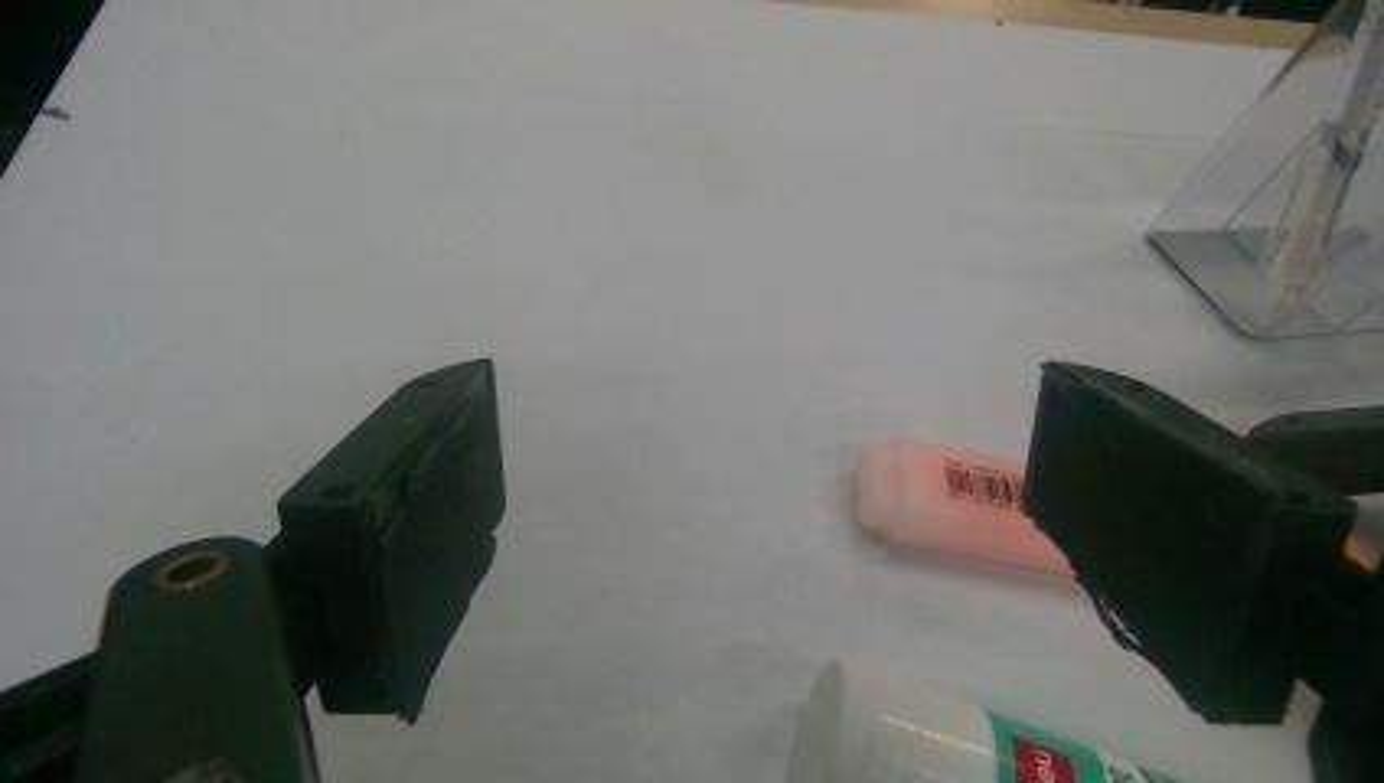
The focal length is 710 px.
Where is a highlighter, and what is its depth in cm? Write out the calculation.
Location: (958, 507)
Edges: (955, 557), (975, 455)
Apparent span = √((975 - 955)² + (557 - 455)²) = 104 px
Real span ≈ 2.4 cm
Depth = focal length × real span / apparent span = 710 × 2.4 / 104 = 16.4 cm
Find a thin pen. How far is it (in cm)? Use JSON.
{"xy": [1333, 148], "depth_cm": 21.6}
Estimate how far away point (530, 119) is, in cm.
24.8
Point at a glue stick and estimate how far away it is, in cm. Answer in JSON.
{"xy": [948, 745], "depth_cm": 11.3}
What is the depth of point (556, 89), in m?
0.263
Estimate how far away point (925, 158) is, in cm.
28.1
